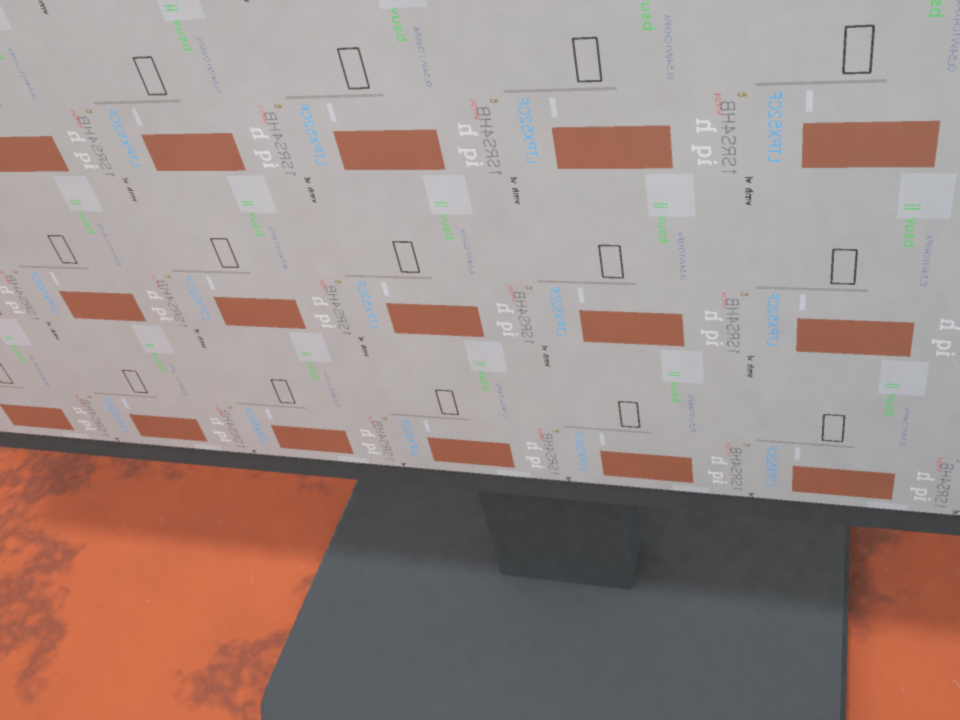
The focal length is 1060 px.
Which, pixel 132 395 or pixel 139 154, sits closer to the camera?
pixel 139 154

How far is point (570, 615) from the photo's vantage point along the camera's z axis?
0.423 meters

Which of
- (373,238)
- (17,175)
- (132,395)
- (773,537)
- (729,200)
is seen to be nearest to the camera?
(729,200)

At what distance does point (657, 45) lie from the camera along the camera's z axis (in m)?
0.252

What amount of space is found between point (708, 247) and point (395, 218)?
9.0 cm

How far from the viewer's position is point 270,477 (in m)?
0.523

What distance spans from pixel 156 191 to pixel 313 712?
209 millimetres

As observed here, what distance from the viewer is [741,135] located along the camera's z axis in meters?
0.262

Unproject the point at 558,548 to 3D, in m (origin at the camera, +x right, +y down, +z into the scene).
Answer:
(0.031, 0.075, 0.420)

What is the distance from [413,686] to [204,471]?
0.181m

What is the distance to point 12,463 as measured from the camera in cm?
56.5

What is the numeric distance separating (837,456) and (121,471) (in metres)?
0.366

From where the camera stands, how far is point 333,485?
51.1 cm

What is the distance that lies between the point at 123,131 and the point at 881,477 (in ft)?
0.834

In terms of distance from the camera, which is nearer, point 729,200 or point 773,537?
point 729,200

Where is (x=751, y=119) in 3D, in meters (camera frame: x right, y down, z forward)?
(0.066, -0.059, 0.258)

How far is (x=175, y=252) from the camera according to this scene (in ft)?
1.130

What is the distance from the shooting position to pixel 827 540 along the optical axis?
427mm

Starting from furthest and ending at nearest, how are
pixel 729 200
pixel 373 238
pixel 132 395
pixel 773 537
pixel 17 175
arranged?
pixel 773 537 → pixel 132 395 → pixel 17 175 → pixel 373 238 → pixel 729 200

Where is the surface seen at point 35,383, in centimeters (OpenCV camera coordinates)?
(-17.5, 0.9, 41.7)

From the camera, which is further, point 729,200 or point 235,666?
point 235,666

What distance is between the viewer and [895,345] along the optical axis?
0.967 feet

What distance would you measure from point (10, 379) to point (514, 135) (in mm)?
249
